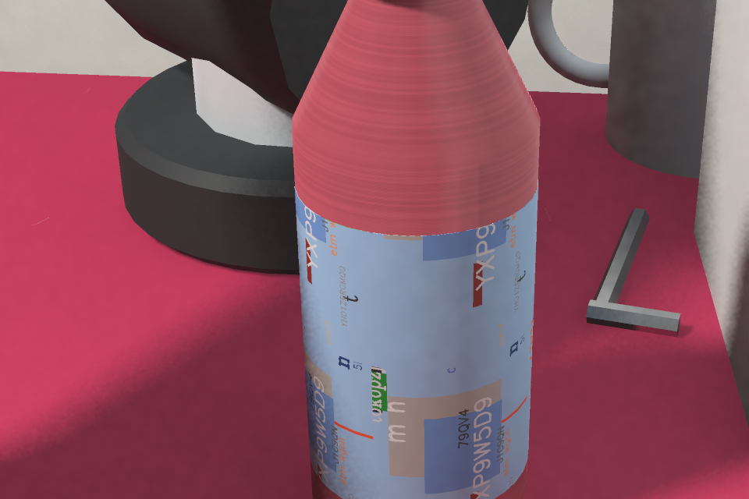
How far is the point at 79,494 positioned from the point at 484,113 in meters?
0.16

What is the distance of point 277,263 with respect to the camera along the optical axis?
1.500 feet

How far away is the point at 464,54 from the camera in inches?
11.27

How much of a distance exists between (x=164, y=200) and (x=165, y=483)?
128 millimetres

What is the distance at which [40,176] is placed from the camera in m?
0.54

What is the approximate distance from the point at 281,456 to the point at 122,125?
16.9 centimetres

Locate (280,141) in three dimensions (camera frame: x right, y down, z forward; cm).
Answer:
(-3.2, -3.7, 47.0)

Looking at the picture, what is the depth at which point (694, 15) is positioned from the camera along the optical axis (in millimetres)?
493

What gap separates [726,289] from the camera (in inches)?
16.45

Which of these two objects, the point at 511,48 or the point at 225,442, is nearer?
the point at 225,442

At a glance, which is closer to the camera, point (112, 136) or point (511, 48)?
point (112, 136)

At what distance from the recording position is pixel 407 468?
0.32 meters

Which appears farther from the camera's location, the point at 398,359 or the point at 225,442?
the point at 225,442

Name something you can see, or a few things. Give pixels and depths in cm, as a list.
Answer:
- hex key (615, 283): 44.0 cm

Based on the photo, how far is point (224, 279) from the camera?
461 millimetres

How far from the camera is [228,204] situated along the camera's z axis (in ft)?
1.48

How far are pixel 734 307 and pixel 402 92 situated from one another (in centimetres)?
16.4

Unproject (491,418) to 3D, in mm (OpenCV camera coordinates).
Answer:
(27, 39, 321)
